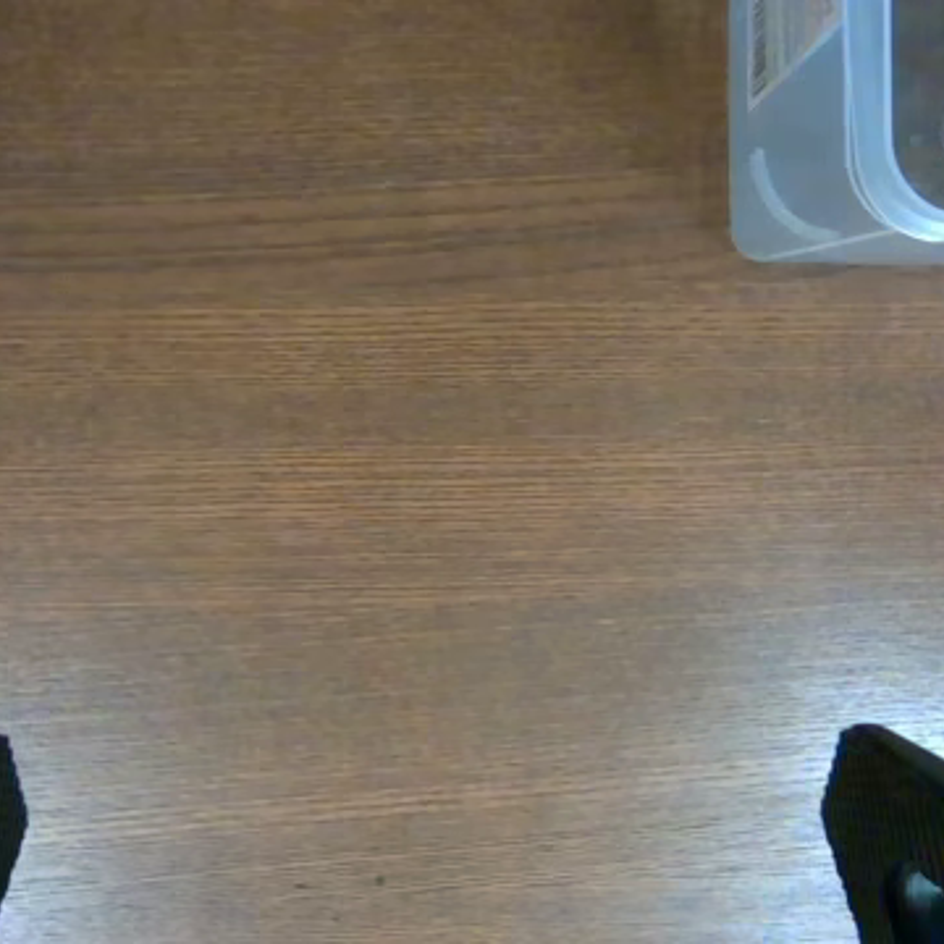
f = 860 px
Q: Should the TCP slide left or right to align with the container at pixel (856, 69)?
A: Relative to the end effector, the container falls on the right.
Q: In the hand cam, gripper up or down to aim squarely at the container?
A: In this camera frame, the fingers aim at the container once they move up.
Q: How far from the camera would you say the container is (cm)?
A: The container sits 17.8 centimetres from the camera.
